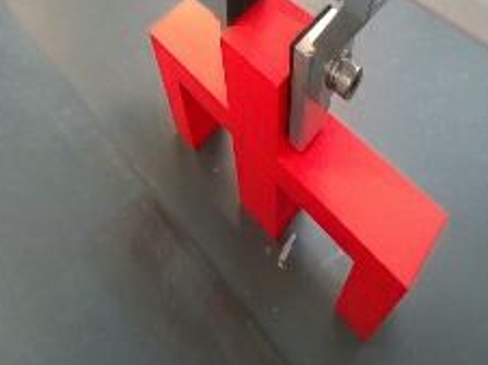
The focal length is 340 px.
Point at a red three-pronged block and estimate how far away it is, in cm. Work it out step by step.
Position in the image: (236, 78)
Endpoints: (181, 5), (418, 271)
Span in pixels = sqrt((418 - 181)^2 + (271 - 5)^2) = 356 px
Real span ≈ 16.6 cm
Distance = focal length * real span / span in pixels = 340 * 16.6 / 356 = 15.9 cm
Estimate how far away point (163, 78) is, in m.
0.220
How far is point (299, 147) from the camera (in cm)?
15.0
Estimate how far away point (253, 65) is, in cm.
13.1
